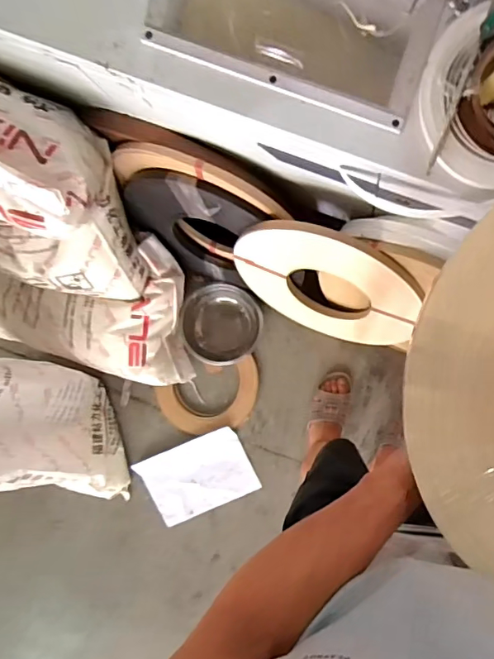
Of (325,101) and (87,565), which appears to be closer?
(325,101)

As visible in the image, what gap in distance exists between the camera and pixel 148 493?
1400 mm

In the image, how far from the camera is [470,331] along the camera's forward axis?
15.41 inches

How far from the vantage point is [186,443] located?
137.9 centimetres

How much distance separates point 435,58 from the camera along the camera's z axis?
26.98 inches

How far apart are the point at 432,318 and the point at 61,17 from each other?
0.714 metres

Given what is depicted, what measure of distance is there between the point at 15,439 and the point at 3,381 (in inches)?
5.46

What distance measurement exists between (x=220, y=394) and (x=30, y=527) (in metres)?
0.671

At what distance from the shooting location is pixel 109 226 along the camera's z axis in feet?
3.665

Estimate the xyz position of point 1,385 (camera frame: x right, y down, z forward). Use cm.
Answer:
(-49.3, 13.8, 113.7)

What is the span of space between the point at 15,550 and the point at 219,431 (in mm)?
728

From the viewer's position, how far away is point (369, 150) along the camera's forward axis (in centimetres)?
74.6

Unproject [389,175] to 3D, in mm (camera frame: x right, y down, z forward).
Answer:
(221, -219, 759)

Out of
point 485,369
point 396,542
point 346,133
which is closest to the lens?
point 485,369

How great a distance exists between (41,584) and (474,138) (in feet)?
5.535

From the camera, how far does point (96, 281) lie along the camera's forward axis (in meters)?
1.183

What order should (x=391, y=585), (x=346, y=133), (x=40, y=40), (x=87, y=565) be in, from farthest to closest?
(x=87, y=565)
(x=40, y=40)
(x=346, y=133)
(x=391, y=585)

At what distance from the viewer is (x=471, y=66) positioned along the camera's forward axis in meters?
0.668

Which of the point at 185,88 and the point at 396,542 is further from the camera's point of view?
the point at 185,88

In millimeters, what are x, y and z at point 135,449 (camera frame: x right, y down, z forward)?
(-292, 352, 1417)

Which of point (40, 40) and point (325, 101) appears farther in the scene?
point (40, 40)

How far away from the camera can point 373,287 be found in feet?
3.323

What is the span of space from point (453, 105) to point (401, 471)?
0.514m
